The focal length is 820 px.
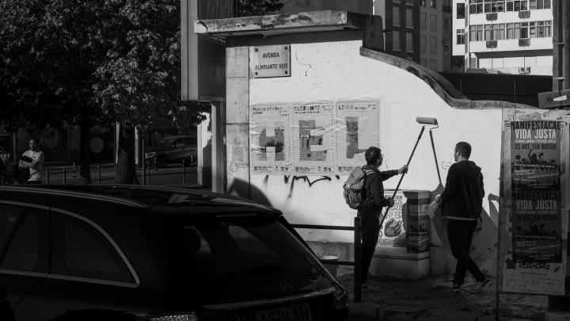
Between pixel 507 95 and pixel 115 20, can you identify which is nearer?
pixel 115 20

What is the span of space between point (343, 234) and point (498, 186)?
225 centimetres

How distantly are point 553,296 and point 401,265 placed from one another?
2.70 meters

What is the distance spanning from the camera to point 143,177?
26875 mm

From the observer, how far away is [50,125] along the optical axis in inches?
1102

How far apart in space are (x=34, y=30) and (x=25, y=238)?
22.3 metres

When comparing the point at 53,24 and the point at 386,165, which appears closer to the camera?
the point at 386,165

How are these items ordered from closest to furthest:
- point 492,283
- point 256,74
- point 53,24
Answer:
1. point 492,283
2. point 256,74
3. point 53,24

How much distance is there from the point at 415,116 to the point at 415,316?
3231 millimetres

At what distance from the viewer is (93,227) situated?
4.33m

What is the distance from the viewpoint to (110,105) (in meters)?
24.8

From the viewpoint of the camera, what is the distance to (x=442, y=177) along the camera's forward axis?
10492 mm

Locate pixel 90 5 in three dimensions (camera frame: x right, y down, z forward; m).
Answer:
(-5.96, -4.73, 25.16)

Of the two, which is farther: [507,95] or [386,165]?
[507,95]

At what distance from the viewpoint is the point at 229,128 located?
12.0m

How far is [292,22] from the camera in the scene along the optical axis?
11.1 m

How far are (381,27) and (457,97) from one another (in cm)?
162

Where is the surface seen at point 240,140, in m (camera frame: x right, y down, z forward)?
(-0.65, -0.29, 11.91)

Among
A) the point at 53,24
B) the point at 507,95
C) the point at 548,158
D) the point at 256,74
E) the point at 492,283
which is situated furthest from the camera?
the point at 507,95

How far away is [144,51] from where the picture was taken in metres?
25.4

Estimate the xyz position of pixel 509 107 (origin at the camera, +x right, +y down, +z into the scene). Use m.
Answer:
(2.70, -0.64, 9.89)

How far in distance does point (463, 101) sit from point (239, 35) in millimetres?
3486

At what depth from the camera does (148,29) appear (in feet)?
82.2
